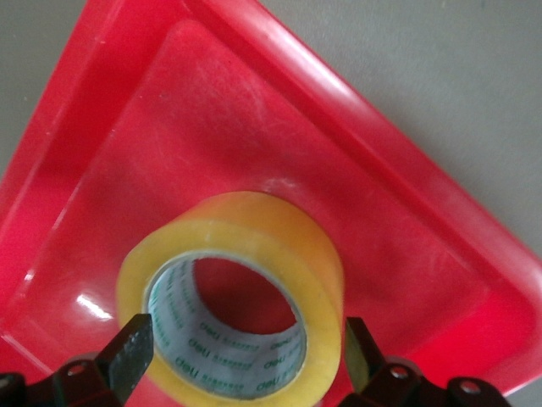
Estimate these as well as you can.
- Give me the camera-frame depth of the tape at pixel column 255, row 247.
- Around 0.133 metres.
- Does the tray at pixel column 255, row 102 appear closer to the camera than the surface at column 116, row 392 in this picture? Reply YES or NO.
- NO.
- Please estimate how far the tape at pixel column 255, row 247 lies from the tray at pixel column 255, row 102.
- Around 0.079 metres.
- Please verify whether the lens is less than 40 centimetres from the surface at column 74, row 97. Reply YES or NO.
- YES.
